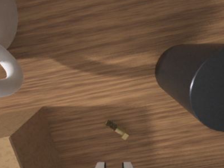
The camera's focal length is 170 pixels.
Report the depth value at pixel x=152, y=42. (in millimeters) The depth is 138mm.
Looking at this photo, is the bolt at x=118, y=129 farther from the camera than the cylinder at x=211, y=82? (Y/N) Y
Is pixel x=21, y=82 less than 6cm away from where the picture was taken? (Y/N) N
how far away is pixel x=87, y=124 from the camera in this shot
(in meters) The depth is 0.154m.
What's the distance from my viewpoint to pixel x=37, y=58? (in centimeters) Its depth is about 14.0cm.
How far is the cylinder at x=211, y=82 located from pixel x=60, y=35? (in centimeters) About 11.2cm, straight-line.
